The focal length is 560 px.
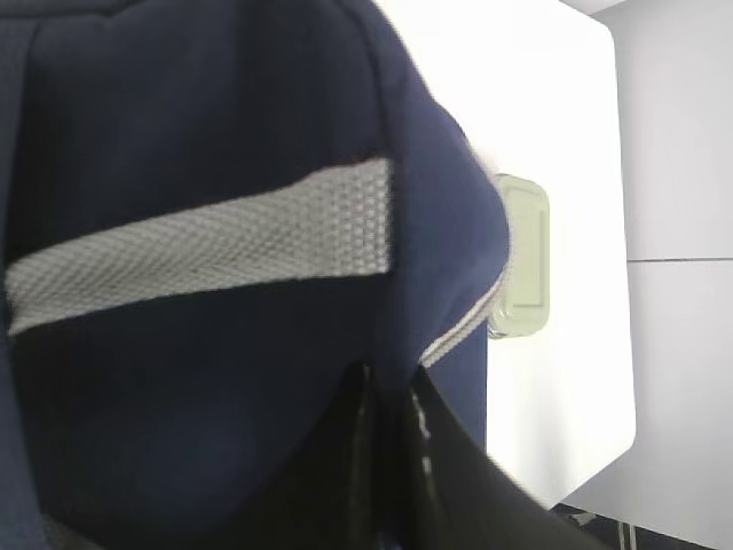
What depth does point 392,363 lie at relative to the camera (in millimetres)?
104

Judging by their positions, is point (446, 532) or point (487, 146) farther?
point (487, 146)

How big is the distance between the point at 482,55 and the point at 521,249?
0.193 metres

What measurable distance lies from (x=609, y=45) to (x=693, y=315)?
369 mm

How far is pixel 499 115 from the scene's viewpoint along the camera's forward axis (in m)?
0.554

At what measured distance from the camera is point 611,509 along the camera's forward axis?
2.580ft

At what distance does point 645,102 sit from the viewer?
75.6 cm

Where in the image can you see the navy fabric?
[206, 148]

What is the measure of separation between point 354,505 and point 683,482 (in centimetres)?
81.4

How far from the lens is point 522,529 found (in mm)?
64

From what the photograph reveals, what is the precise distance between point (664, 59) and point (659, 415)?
46.5 centimetres

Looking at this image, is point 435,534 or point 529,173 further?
point 529,173

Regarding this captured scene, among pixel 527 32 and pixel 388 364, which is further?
pixel 527 32

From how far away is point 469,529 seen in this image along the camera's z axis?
64mm

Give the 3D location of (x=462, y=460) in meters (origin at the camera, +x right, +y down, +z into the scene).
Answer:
(0.014, 0.029, 0.081)

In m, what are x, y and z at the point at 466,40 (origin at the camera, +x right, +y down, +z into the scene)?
(0.093, -0.200, 0.525)

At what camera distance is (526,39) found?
0.599m

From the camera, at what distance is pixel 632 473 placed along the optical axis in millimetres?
768
